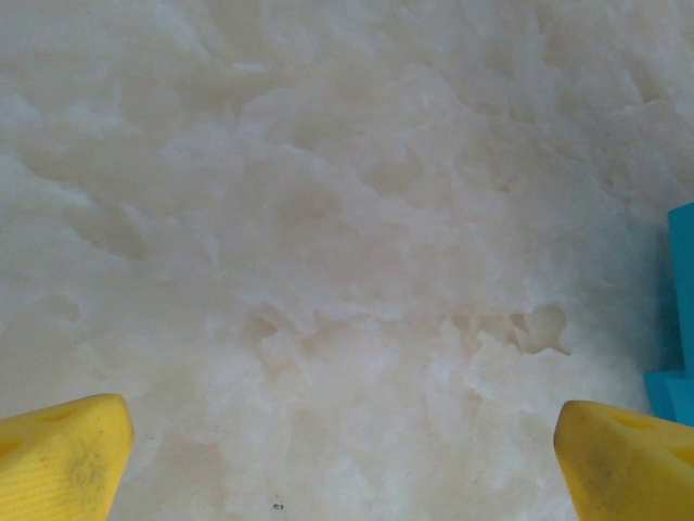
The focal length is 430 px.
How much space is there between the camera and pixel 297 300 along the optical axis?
175mm

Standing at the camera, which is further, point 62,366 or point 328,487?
point 328,487

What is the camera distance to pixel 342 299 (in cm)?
18.2

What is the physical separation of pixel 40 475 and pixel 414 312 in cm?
15.2

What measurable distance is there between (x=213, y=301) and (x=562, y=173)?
0.21 metres

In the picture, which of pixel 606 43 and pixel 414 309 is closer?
pixel 414 309

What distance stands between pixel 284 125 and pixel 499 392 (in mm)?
161

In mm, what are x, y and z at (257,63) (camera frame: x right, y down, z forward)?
(-35, -85, 180)

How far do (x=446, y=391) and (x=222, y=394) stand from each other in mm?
101

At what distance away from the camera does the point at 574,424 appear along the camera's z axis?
87 millimetres

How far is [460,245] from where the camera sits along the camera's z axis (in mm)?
210

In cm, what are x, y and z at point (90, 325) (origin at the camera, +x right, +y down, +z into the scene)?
(-8.6, 2.1, 14.5)

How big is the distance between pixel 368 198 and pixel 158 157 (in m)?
0.09

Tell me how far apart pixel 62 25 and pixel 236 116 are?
67 millimetres

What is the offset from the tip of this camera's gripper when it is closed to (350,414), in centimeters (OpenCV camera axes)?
(0.4, 2.8, 8.4)

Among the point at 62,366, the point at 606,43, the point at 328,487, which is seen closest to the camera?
the point at 62,366

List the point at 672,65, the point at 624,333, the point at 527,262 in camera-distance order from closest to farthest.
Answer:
the point at 527,262 < the point at 624,333 < the point at 672,65

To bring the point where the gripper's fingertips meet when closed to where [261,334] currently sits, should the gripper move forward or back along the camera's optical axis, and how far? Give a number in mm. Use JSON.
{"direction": "forward", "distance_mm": 74}

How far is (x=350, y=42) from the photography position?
19.9 cm

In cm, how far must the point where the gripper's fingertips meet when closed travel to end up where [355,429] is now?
9.1

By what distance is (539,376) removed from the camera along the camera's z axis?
0.22m

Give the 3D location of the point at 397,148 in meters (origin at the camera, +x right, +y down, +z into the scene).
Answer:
(0.027, -0.055, 0.203)

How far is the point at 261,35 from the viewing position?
182mm

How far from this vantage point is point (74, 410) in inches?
3.22

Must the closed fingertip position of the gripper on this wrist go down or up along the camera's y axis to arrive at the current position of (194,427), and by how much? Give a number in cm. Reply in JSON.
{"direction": "down", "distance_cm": 2.5}

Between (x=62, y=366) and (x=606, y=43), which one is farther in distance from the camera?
(x=606, y=43)

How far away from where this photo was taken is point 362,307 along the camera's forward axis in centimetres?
18.5
